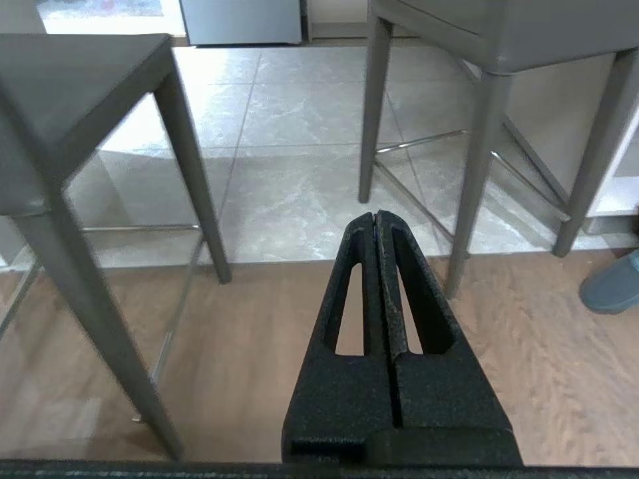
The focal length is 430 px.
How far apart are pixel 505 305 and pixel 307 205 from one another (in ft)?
1.985

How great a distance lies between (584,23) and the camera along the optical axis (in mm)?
632

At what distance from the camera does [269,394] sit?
0.822 meters

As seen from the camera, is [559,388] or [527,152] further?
[527,152]

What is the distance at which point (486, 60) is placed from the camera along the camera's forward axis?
64.5 cm

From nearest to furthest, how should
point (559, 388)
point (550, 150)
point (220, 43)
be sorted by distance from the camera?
point (559, 388) < point (550, 150) < point (220, 43)

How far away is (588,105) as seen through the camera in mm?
997

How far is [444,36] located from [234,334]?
70.4 centimetres

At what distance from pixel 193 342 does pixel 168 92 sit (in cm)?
50.3

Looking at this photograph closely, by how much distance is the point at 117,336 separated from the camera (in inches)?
21.02

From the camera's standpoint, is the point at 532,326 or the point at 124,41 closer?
the point at 124,41

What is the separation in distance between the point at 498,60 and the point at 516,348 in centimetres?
56.5

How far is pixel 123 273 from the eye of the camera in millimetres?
1076

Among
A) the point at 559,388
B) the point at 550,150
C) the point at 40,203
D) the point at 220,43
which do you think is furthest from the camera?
the point at 220,43

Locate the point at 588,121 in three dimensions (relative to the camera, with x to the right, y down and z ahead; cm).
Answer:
(64.7, -28.5, 99.8)

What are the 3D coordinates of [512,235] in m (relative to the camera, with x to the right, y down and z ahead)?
(0.519, -0.010, 1.124)

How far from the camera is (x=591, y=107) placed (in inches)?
38.49

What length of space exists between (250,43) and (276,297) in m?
1.823

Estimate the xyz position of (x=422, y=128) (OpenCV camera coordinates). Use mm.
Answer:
(392, -424, 1618)

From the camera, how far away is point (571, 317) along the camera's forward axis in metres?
0.918

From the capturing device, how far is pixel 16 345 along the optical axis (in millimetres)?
932

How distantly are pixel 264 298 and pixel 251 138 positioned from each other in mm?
770

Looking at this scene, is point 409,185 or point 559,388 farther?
point 409,185
